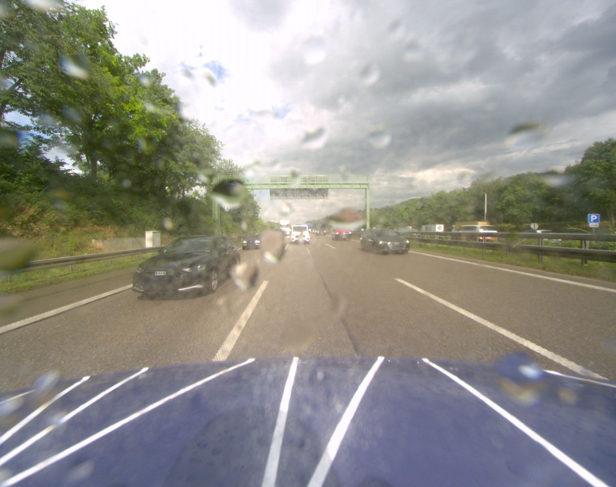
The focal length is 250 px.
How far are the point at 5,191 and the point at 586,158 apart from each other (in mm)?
76467

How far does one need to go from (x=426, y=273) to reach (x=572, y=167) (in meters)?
71.3

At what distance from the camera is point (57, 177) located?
1516 cm

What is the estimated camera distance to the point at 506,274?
27.7 feet

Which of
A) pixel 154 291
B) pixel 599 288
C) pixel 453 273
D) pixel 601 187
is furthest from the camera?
pixel 601 187

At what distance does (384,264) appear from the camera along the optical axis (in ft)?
37.4

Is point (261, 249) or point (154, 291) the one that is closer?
point (154, 291)

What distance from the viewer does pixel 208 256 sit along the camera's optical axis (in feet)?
22.0

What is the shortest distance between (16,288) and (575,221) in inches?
3420

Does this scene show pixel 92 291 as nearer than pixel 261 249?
Yes

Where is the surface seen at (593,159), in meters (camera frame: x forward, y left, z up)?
(46.89, -51.07, 15.15)

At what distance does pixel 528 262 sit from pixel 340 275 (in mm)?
7154

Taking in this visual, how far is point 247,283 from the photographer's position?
786 cm

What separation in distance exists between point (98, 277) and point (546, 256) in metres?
16.2

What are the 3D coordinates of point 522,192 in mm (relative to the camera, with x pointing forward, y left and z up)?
(56456, -46476, 11103)

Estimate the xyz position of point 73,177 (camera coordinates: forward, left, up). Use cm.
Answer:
(1716, 1699, 475)

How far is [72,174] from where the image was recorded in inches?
662

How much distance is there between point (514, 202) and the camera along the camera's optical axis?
189 feet

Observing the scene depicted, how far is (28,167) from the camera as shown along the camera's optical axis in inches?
540

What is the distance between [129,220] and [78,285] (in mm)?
12373

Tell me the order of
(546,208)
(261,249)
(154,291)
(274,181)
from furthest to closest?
(546,208) > (274,181) > (261,249) > (154,291)

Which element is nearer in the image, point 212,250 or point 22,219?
point 212,250

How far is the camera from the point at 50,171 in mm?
14425
